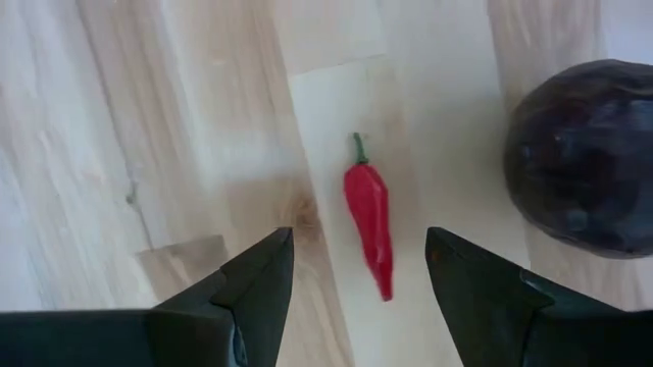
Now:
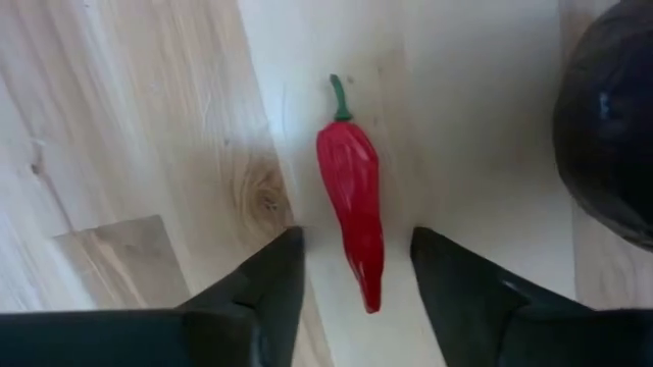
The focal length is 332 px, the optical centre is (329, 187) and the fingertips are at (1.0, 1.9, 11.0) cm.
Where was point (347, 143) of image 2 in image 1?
[365, 179]
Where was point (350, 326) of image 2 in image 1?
[367, 314]
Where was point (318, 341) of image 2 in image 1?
[339, 327]
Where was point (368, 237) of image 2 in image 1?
[381, 245]
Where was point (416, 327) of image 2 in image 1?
[421, 313]
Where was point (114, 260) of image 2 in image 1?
[182, 271]
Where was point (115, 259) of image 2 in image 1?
[183, 270]
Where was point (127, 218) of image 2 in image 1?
[195, 237]
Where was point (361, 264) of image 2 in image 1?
[376, 265]
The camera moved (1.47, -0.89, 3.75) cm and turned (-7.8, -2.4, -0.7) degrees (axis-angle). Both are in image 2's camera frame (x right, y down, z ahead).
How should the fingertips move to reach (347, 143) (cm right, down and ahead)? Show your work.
In image 1: (365, 179)
Lens distortion: small
Without the rotation = (365, 179) rotated by (7.8, 2.4, 0.7) degrees = (380, 134)
Shift in x = 380 - 347 = 33 px
Pixels from centre = 380 - 329 = 51 px
Depth = (focal length * move right - pixels from centre * move ahead) / shift = (332 * 1.47 - 51 * 3.75) / 33 = (488.04 - 191.25) / 33 = 296.79 / 33 = 9.0 cm
Right of the camera = (x - centre x) * depth / focal length = (347 - 329) * 9.0 / 332 = 0.5 cm
Down from the camera = (y - centre y) * depth / focal length = (143 - 187) * 9.0 / 332 = -1.2 cm
Offset = (right, down, depth) - fingertips = (0.5, -1.2, 9.0) - (1.0, 1.9, 11.0) = (-0.5, -3.1, -2.0) cm
Between the fingers? no
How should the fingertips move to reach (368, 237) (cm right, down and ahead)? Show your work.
In image 1: (381, 245)
Lens distortion: small
Without the rotation = (381, 245) rotated by (7.8, 2.4, 0.7) degrees = (394, 200)
Shift in y = 200 - 237 = -37 px
Pixels from centre = 200 - 187 = 13 px
Depth = (focal length * move down - pixels from centre * move ahead) / shift = (332 * (-0.89) - 13 * 3.75) / (-37) = (-295.48 - 48.75) / (-37) = -344.23 / (-37) = 9.3 cm
Right of the camera = (x - centre x) * depth / focal length = (368 - 329) * 9.3 / 332 = 1.1 cm
Down from the camera = (y - centre y) * depth / focal length = (237 - 187) * 9.3 / 332 = 1.4 cm
Offset = (right, down, depth) - fingertips = (1.1, 1.4, 9.3) - (1.0, 1.9, 11.0) = (0.1, -0.5, -1.7) cm
Between the fingers? maybe
